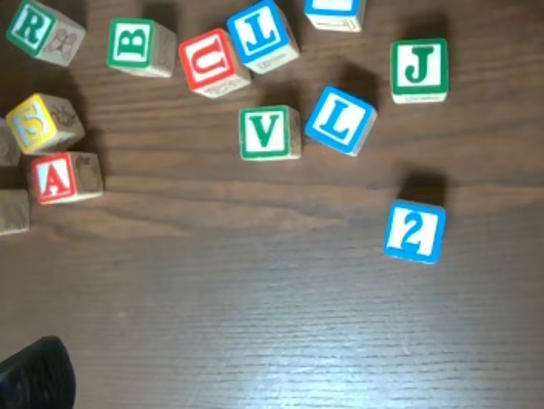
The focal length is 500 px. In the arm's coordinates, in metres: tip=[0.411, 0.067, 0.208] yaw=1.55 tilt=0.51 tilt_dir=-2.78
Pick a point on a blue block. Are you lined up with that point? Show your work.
Blue block: at (416, 221)
Where the gripper would land: (385, 254)
Error right in the picture ≈ 0.019 m
Error up in the picture ≈ 0.020 m
Picture right, in the arm's axes = (cos(yaw), sin(yaw)) = (cos(1.55), sin(1.55)) = (0.021, 1.000)
Picture up, in the arm's axes = (-sin(yaw), cos(yaw)) = (-1.000, 0.021)
Move = error right × picture right + error up × picture up = 0.019 × (0.021, 1.000) + 0.020 × (-1.000, 0.021) = (-0.020, 0.019) m
Target = tip + move = (0.411, 0.067) + (-0.020, 0.019) = (0.391, 0.086) m
Length of the move = √((-0.020)² + 0.019²) = 0.028 m
Lined up (within 0.02 m)? 0.028 ≥ 0.02, so no
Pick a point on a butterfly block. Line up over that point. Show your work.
Butterfly block: at (47, 33)
Where the gripper would land: (385, 254)
Error right in the picture ≈ -0.213 m
Error up in the picture ≈ 0.139 m
Picture right, in the arm's axes = (cos(yaw), sin(yaw)) = (cos(1.55), sin(1.55)) = (0.021, 1.000)
Picture up, in the arm's axes = (-sin(yaw), cos(yaw)) = (-1.000, 0.021)
Move = error right × picture right + error up × picture up = -0.213 × (0.021, 1.000) + 0.139 × (-1.000, 0.021) = (-0.143, -0.210) m
Target = tip + move = (0.411, 0.067) + (-0.143, -0.210) = (0.268, -0.143) m
Length of the move = √((-0.143)² + (-0.210)²) = 0.254 m
Already lined up (within 0.02 m)? 0.254 ≥ 0.02, so no
